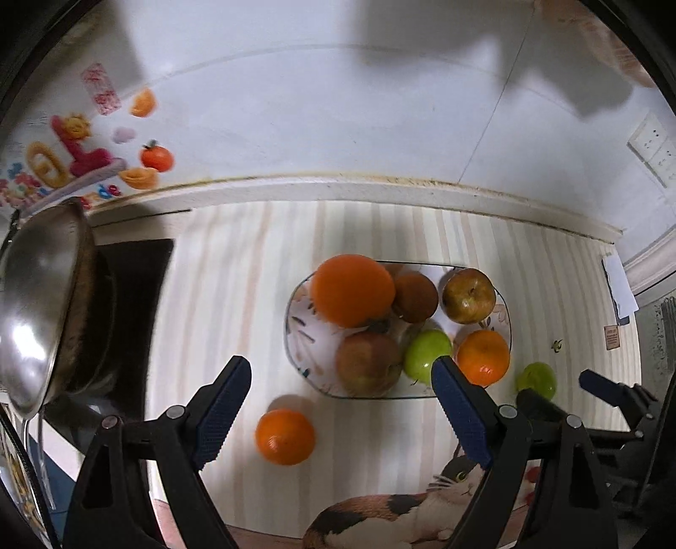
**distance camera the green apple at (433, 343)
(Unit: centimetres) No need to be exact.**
Approx. 24cm.

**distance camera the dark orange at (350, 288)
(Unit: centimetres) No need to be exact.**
Approx. 24cm.

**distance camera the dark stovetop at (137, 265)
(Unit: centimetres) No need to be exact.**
Approx. 33cm.

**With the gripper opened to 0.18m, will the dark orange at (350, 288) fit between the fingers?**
Yes.

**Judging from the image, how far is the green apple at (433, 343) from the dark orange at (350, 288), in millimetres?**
Approx. 101mm.

